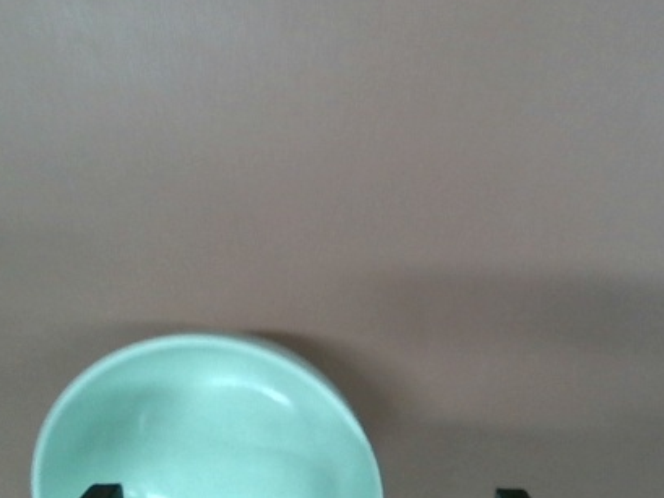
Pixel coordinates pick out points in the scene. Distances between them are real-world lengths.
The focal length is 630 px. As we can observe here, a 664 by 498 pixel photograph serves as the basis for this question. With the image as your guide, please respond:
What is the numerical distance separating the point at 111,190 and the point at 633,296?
23.1 centimetres

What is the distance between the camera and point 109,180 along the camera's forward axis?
27.5 centimetres

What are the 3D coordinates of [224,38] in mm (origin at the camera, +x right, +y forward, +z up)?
(-44, 262, 86)

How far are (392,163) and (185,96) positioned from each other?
9.0cm

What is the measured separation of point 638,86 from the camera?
0.828ft

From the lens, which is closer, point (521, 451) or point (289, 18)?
point (289, 18)

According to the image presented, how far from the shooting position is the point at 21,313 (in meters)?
0.288

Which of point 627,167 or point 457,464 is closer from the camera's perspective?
point 627,167

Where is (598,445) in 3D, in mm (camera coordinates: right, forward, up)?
(122, 278, -90)

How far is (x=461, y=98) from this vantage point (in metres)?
0.258

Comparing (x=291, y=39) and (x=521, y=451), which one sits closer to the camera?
(x=291, y=39)

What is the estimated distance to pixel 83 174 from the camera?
0.276m

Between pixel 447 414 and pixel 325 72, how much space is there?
0.521 feet

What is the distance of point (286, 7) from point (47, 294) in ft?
0.537

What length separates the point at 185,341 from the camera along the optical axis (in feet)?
0.831

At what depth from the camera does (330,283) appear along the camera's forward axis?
10.84 inches

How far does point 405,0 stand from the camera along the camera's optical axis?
10.01 inches

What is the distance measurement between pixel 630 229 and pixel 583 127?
1.89 inches

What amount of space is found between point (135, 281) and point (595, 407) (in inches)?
8.40

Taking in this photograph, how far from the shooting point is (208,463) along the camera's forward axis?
28.7 centimetres

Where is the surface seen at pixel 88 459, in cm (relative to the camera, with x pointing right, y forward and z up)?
(-10.2, 26.3, -8.9)
